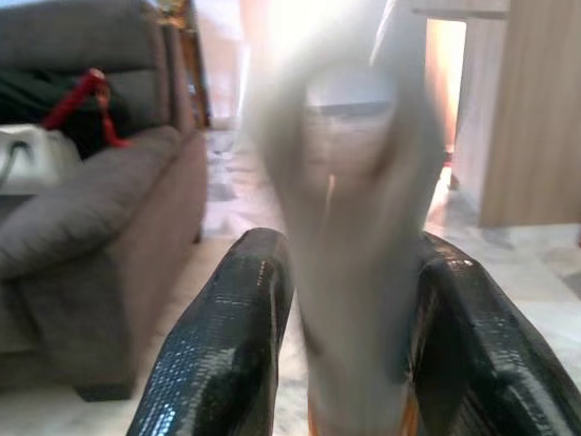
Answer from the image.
> From this vantage point, how far off is point x=4, y=244? Use a full sentence.
Relative to the camera, point x=4, y=244 sits at a depth of 828 mm.
> please estimate depth for point x=349, y=409
Use a full sentence.
Measured from the camera, point x=349, y=409 is 85 mm away.
> Is it more than 390 mm from the camera to point x=35, y=308?
Yes.
